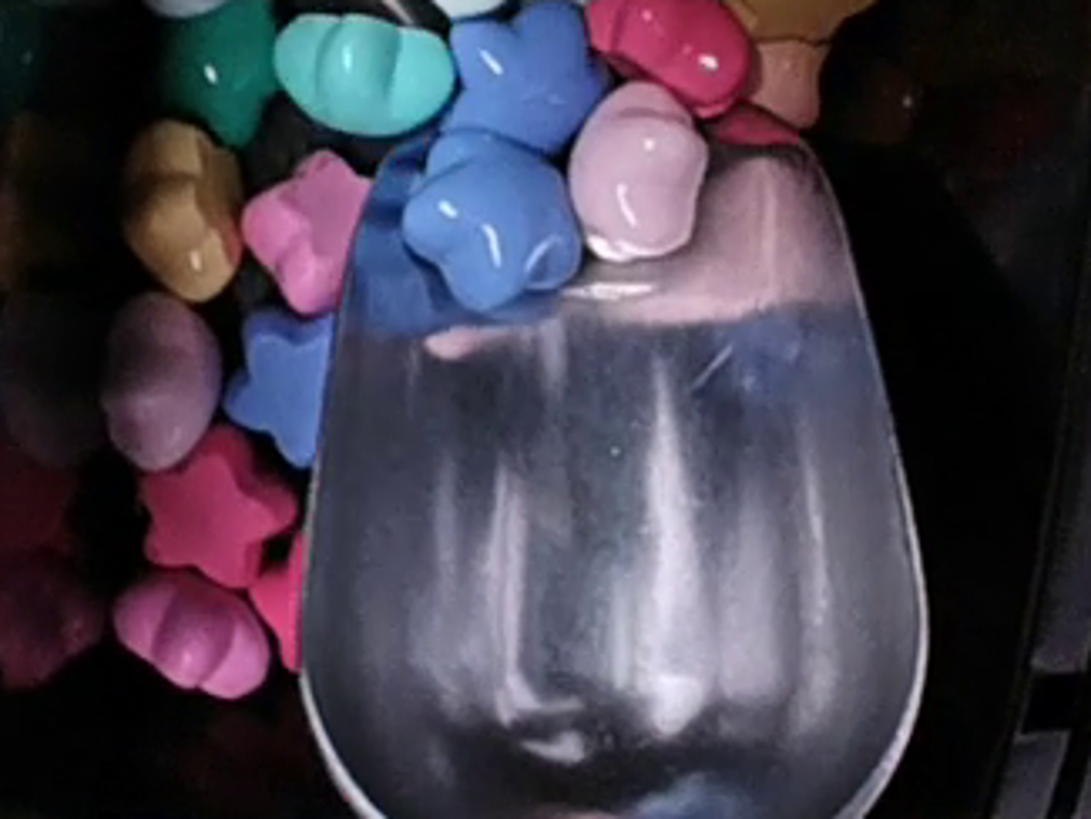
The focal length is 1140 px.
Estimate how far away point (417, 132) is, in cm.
14.3
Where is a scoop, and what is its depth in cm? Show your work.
Position in the image: (619, 609)
Edge pixels: (306, 673), (923, 646)
Apparent span = √((923 − 306)² + (673 − 646)²) = 618 px
Real span ≈ 5.5 cm
Distance = focal length × real span / apparent span = 1140 × 5.5 / 618 = 10.1 cm
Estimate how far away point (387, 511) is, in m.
0.109
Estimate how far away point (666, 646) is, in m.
0.101
